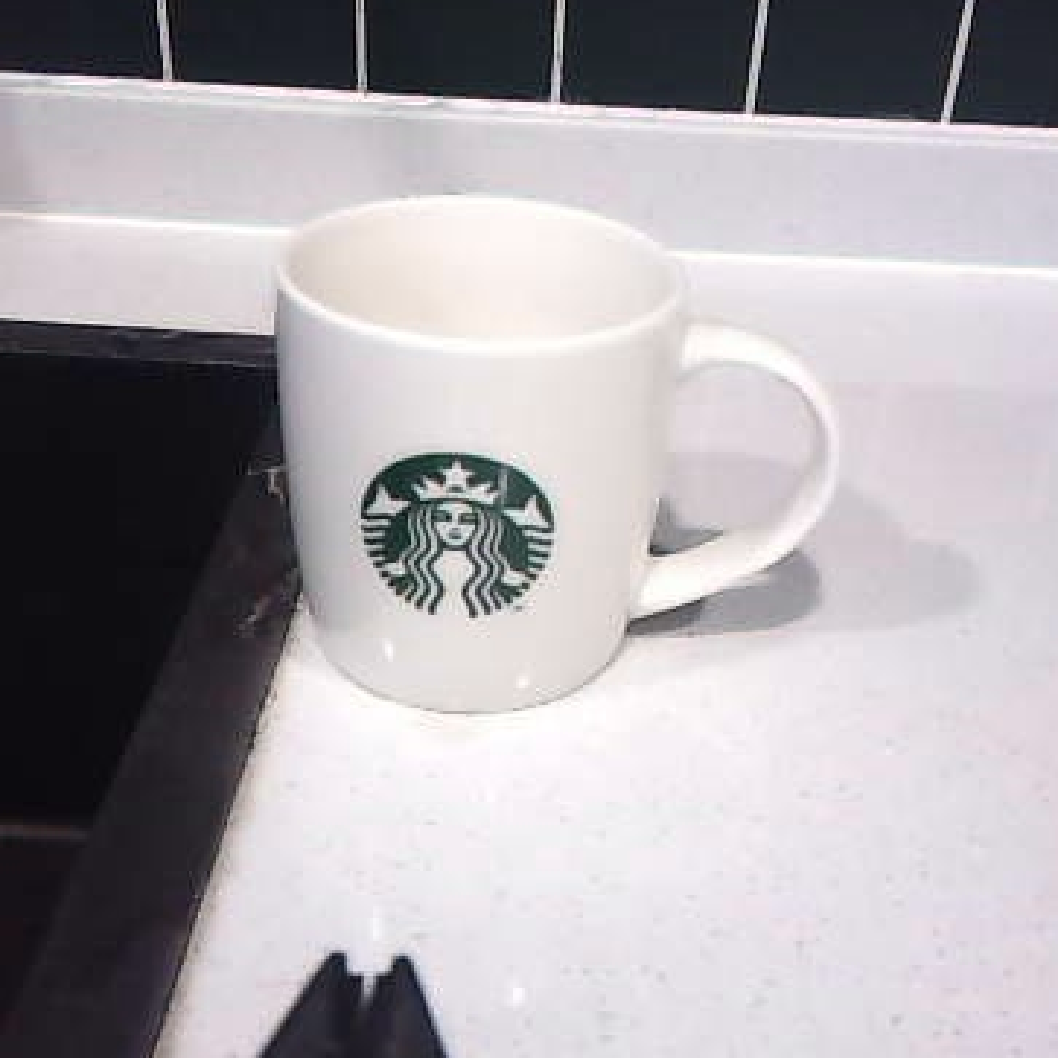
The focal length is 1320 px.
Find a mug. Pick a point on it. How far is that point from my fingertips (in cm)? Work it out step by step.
Where the fingertips would meet: pixel (382, 1010), depth ≈ 9.6 cm
Mug: pixel (482, 456), depth ≈ 25.4 cm
Ahead = object depth − fingertip depth = 25.4 − 9.6 = 15.8 cm
Right of the fingertips ≈ 0.4 cm
Down from the fingertips ≈ -4.5 cm
Straight-line distance = √(ahead² + right² + down²) = √(15.8² + 0.4² + (-4.5)²) = 16.4 cm
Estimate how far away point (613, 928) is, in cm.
24.3
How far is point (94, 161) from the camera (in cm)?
53.9
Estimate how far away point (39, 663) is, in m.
0.48
